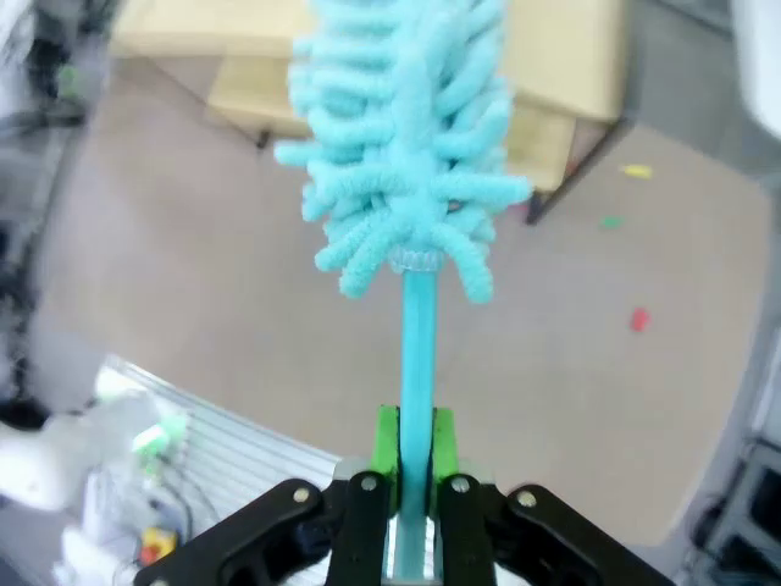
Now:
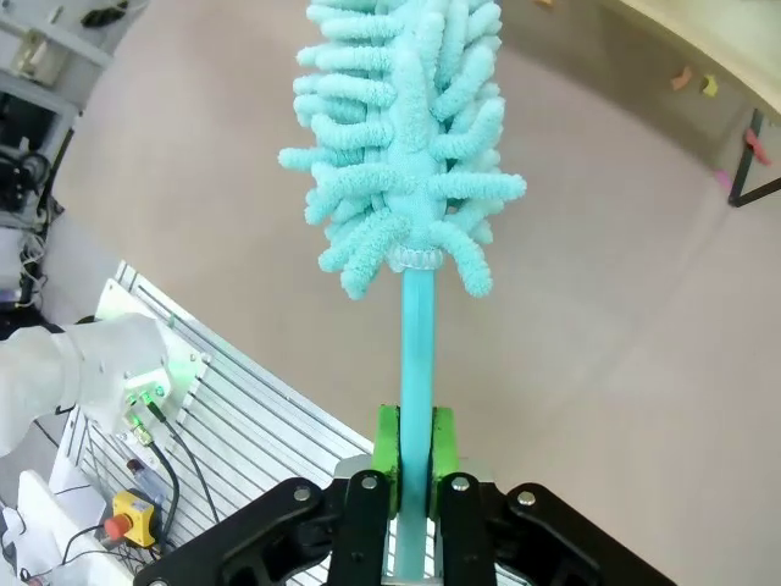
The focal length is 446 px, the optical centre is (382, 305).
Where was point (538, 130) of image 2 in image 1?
hidden
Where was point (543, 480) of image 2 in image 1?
hidden
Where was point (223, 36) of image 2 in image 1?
[155, 175]
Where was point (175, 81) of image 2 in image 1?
[126, 214]
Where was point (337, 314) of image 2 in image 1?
[273, 368]
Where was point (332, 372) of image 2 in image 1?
[279, 407]
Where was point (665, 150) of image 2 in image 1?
hidden
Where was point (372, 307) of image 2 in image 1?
[294, 359]
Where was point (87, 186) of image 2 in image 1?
[75, 300]
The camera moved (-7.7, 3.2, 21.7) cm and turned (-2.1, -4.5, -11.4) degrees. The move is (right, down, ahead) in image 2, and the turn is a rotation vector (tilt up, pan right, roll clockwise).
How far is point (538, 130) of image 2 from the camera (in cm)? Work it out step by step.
Same point in image 1: hidden, so can't triangulate
Depth ~ 36.5 cm
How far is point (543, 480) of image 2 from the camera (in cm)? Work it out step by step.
Same point in image 1: hidden, so can't triangulate
Depth ~ 37.4 cm
